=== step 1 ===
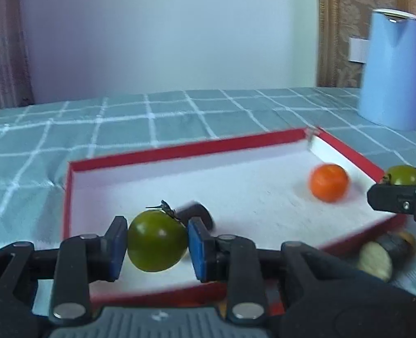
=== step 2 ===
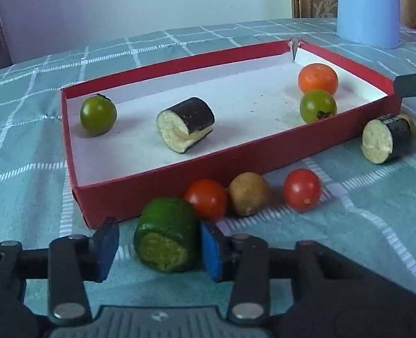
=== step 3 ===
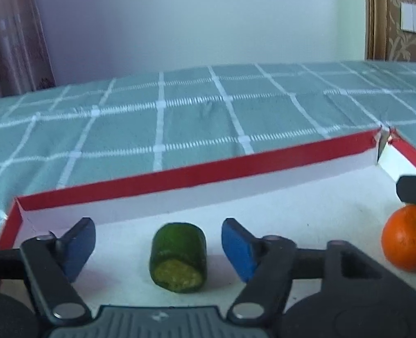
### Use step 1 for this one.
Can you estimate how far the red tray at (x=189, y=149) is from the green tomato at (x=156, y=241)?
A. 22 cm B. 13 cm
A

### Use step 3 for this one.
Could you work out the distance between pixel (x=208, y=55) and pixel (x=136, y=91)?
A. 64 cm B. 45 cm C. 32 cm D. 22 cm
A

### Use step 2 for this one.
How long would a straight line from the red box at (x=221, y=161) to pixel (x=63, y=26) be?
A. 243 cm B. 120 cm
B

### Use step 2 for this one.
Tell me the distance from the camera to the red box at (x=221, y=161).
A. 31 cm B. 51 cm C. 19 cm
C

